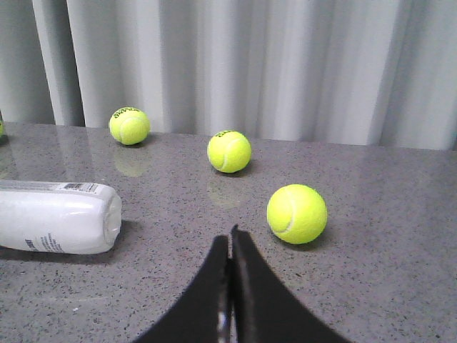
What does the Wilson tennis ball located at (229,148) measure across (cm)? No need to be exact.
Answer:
7 cm
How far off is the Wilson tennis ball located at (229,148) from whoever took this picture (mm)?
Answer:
521 mm
